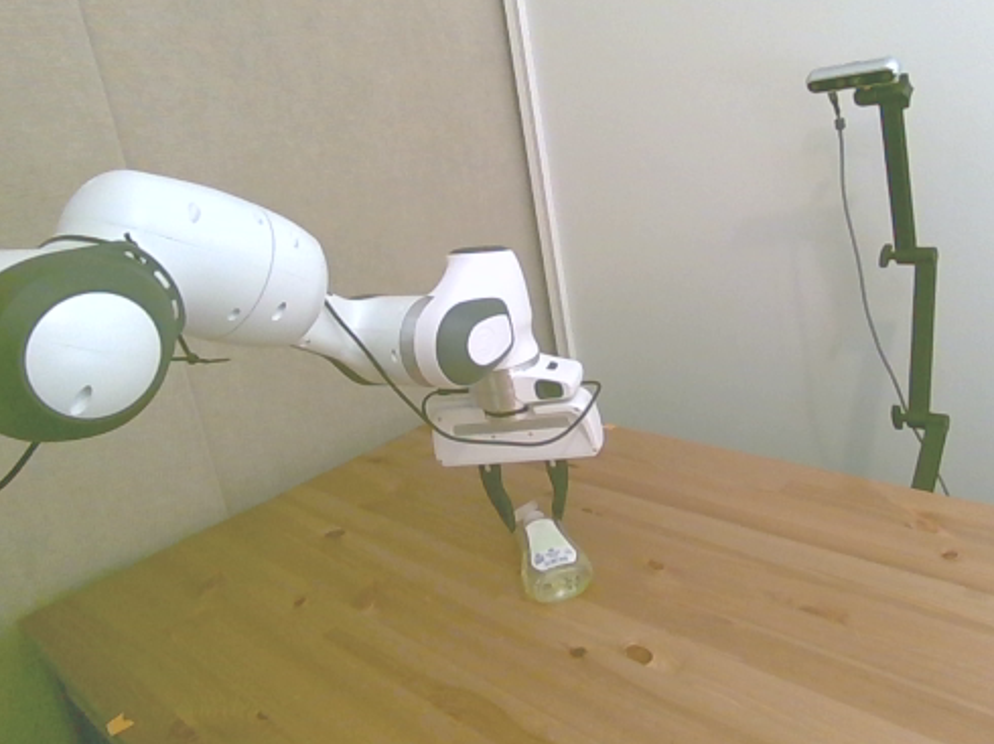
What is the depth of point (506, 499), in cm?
95.9
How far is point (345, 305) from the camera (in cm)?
80.7
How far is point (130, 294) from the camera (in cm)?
44.6
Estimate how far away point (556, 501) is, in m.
0.939
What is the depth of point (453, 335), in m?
0.769
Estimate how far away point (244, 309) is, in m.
0.570
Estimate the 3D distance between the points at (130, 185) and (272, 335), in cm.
14.6
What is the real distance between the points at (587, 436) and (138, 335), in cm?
53.1
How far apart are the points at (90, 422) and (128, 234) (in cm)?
13.1
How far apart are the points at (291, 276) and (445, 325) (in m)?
0.198
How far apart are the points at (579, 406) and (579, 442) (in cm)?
4.8
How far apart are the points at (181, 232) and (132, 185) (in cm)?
4.1
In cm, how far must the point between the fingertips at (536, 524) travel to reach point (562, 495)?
6.1
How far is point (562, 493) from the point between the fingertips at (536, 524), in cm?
6.4
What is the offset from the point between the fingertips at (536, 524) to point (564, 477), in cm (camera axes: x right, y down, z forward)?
3.6, -6.4, -3.7
